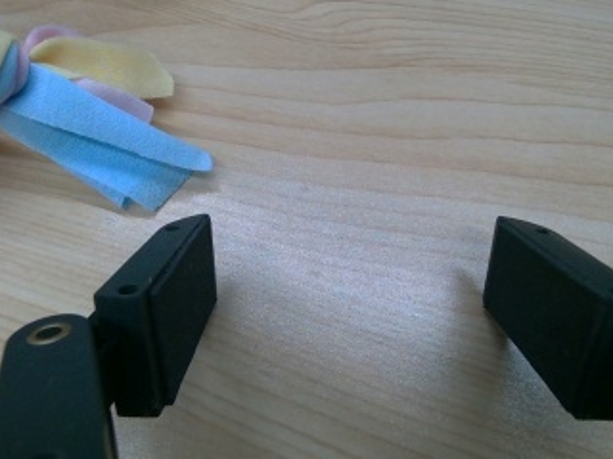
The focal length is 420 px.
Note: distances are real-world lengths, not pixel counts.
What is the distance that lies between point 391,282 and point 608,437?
53 millimetres

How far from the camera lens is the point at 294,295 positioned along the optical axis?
10.3cm

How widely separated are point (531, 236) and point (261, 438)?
69 mm

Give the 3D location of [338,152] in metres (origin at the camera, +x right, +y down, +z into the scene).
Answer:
(0.010, -0.023, 0.125)

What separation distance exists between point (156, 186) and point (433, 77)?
0.319 ft

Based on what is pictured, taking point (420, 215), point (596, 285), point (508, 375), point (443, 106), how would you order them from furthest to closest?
point (443, 106), point (420, 215), point (508, 375), point (596, 285)

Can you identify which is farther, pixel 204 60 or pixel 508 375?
pixel 204 60

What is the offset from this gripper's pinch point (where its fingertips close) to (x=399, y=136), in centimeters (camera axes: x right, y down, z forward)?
(1.7, -3.7, 1.6)

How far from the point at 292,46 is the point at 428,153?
65mm

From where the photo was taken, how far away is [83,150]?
0.366 ft

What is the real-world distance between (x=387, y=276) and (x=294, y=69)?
3.18 inches

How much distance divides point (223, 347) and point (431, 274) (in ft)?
0.179

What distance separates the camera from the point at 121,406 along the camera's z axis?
0.219 feet

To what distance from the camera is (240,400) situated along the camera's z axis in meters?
0.092

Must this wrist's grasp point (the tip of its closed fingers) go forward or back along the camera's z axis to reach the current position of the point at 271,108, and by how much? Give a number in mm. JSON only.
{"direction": "forward", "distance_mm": 22}

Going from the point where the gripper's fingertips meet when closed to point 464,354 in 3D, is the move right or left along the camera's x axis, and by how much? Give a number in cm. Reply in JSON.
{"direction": "right", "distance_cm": 2.5}

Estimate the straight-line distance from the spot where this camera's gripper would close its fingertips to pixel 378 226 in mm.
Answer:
12

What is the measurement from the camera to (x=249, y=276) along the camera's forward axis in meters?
0.106

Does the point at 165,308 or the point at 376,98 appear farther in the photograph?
the point at 376,98

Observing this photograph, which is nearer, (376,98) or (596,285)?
(596,285)

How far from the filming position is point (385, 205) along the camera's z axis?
11.6 cm

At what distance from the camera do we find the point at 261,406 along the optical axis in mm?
91

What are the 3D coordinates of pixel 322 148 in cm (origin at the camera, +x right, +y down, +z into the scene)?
(0.5, -2.5, 12.6)

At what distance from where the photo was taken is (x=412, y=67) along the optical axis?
0.143 meters

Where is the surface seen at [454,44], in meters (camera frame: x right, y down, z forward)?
(0.054, -0.067, 0.149)

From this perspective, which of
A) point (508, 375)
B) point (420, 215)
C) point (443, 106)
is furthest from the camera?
point (443, 106)

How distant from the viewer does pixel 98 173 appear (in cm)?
11.3
